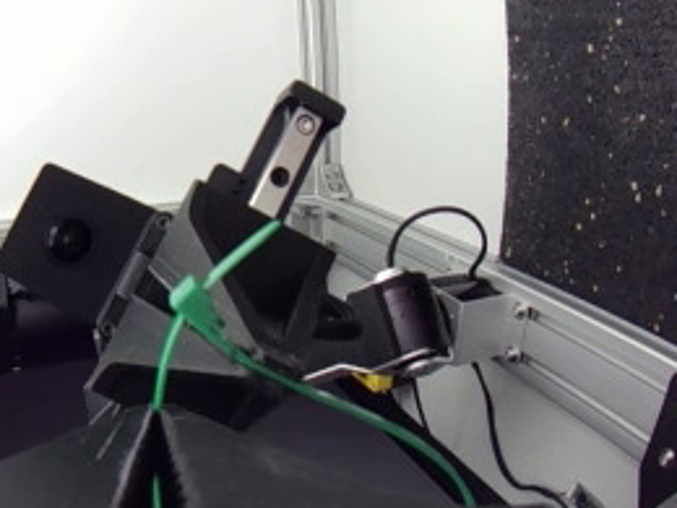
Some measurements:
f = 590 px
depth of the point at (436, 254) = 609 mm.
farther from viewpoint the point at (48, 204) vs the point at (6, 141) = The point at (6, 141).
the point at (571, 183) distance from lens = 456 mm.
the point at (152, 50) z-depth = 711 mm.
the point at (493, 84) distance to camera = 534 mm.
